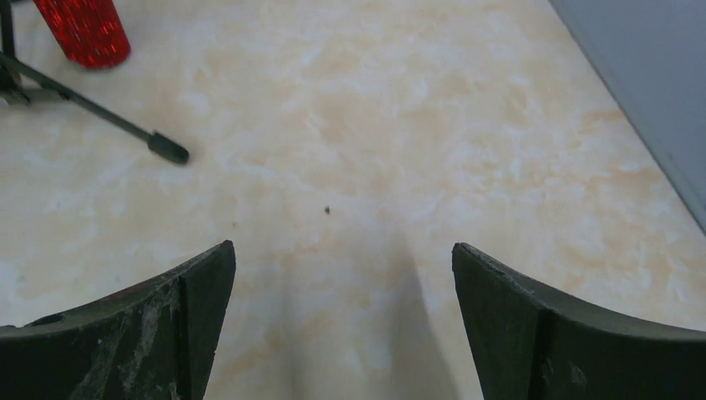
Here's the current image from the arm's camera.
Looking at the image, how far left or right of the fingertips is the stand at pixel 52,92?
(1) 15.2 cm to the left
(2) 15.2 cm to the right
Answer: (1) 15.2 cm to the left
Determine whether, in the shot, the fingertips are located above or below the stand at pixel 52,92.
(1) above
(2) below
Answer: (2) below
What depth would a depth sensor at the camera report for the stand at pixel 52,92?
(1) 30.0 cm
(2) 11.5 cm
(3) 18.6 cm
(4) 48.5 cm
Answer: (3) 18.6 cm
